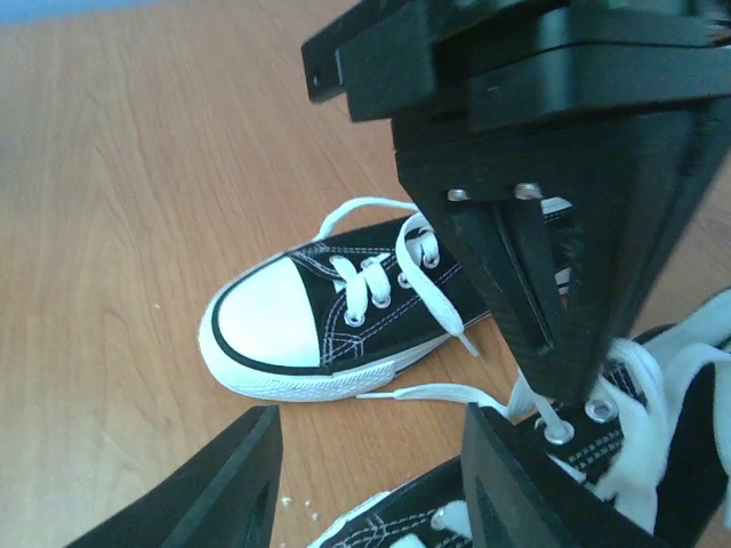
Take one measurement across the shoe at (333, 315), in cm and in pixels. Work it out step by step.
Physical span ≈ 8.5 cm
Opposite edges: (289, 251), (381, 385)
Span in pixels = √((381 − 289)² + (385 − 251)²) = 163 px
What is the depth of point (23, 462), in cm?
20.8
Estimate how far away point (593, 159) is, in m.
0.081
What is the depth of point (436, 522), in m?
0.149
